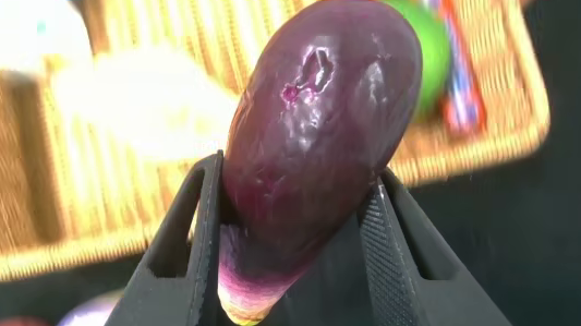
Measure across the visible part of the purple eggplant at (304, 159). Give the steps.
True size ~ 4.3 cm
Edge pixels: (232, 123), (367, 191)
Size in pixels = sqrt((367 - 232)**2 + (191 - 123)**2) = 151 px
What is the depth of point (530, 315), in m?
0.27
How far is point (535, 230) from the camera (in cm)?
27.2
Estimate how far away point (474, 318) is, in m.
0.07
